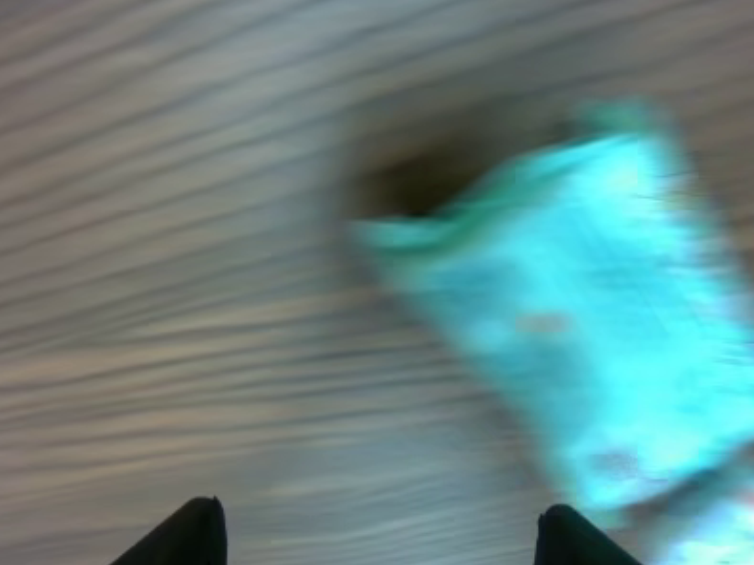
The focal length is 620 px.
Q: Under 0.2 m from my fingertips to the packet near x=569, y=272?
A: Yes
